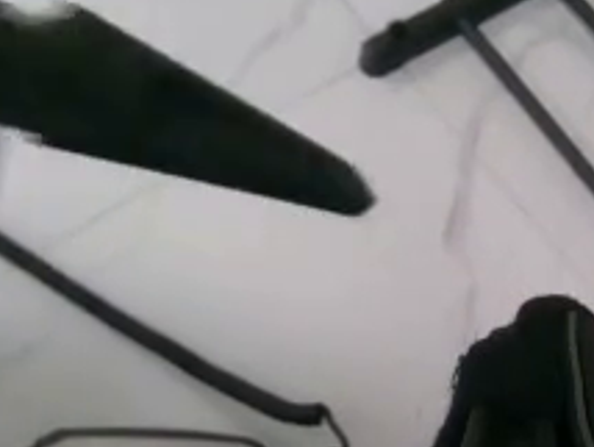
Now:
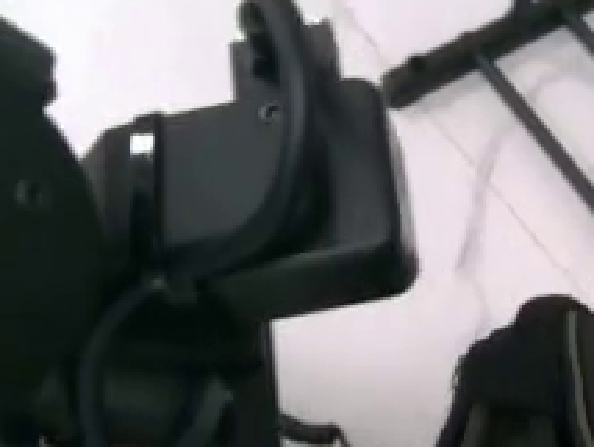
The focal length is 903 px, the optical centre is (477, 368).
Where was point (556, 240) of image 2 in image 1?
[544, 210]
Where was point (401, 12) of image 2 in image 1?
out of view
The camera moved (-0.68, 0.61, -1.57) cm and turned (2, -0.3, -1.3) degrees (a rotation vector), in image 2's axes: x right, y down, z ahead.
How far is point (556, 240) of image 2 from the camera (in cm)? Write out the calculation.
Match in image 1: (544, 210)
Lens distortion: small
Without the rotation = (544, 210) rotated by (-2, 0.3, 1.3) degrees = (552, 244)
Parallax in x = 552 - 556 = -4 px, too small to triangulate
Estimated depth ≈ 109.0 cm
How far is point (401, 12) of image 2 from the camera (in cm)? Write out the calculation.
Match in image 1: out of view, so can't triangulate
Estimated depth ≈ 117.1 cm
